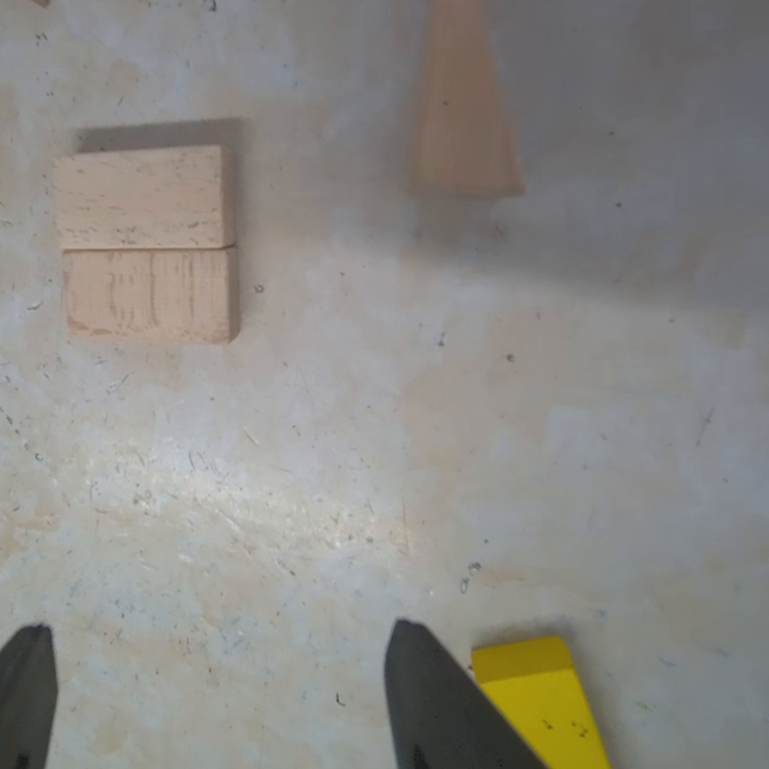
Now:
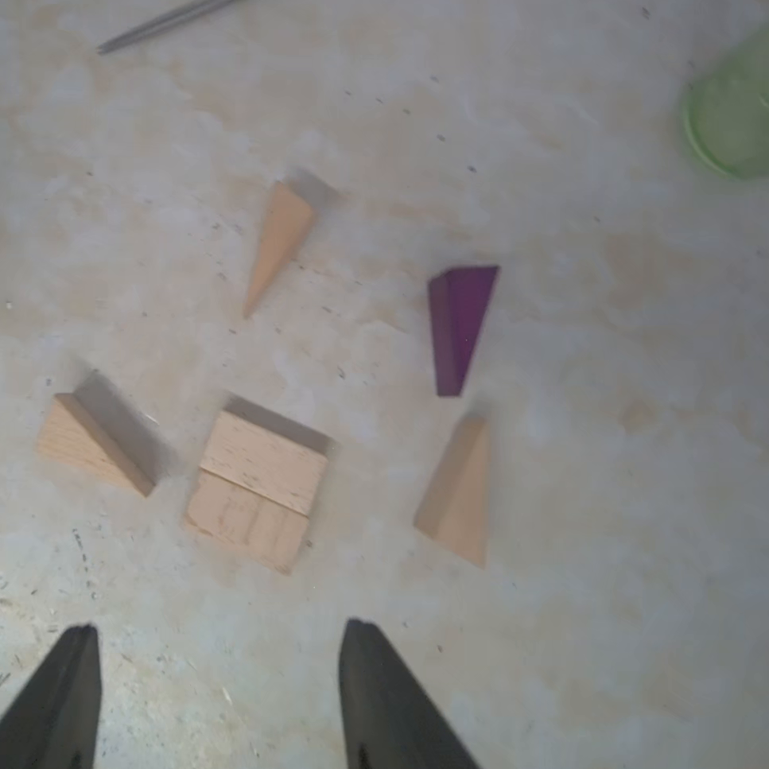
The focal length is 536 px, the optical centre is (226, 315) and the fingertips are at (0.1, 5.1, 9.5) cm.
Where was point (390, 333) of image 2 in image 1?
out of view
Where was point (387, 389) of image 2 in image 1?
out of view
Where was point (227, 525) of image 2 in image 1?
[123, 310]
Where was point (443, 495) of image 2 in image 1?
[422, 113]
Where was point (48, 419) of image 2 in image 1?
out of view
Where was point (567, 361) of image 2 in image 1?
out of view
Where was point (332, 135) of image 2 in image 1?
out of view
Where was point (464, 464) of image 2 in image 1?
[436, 39]
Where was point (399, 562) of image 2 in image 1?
[402, 255]
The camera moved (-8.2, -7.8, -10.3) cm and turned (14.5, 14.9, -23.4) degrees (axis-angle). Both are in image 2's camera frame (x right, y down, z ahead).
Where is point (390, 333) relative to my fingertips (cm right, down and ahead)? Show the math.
In image 1: out of view, so can't triangulate
Estimated depth ≈ 28.2 cm
Right of the camera = (x - centre x) · depth / focal length = (390 - 226) · 28.2 / 536 = 8.6 cm
Down from the camera = (y - centre y) · depth / focal length = (333 - 315) · 28.2 / 536 = 0.9 cm
From the fingertips = (right, down, depth) - fingertips = (8.6, 0.9, 28.2) - (0.1, 5.1, 9.5) = (8.5, -4.2, 18.7) cm
Between the fingers? no
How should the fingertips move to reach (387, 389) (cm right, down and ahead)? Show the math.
In image 1: out of view, so can't triangulate
Estimated depth ≈ 27.9 cm
Right of the camera ≈ 8.4 cm
Down from the camera ≈ 3.6 cm
From the fingertips = (right, down, depth) - fingertips = (8.4, 3.6, 27.9) - (0.1, 5.1, 9.5) = (8.3, -1.5, 18.4) cm
Between the fingers? no
